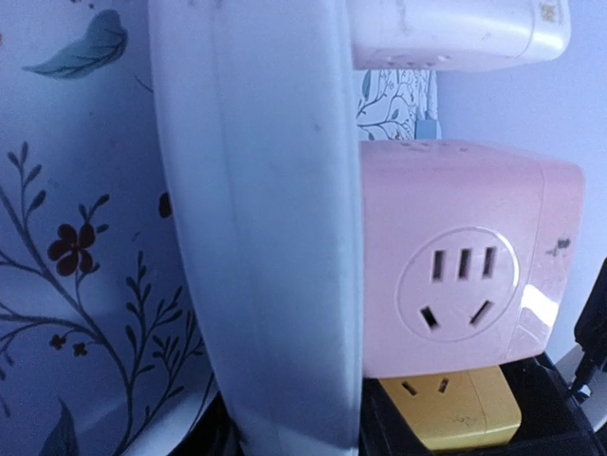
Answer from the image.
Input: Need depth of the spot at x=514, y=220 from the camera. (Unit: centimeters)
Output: 6.3 centimetres
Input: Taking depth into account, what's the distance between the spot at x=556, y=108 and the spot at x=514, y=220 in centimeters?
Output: 62.5 centimetres
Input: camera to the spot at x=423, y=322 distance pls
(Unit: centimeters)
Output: 7.4 centimetres
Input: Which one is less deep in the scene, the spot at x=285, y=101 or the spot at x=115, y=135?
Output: the spot at x=285, y=101
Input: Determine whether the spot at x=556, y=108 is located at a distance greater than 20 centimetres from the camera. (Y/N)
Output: Y
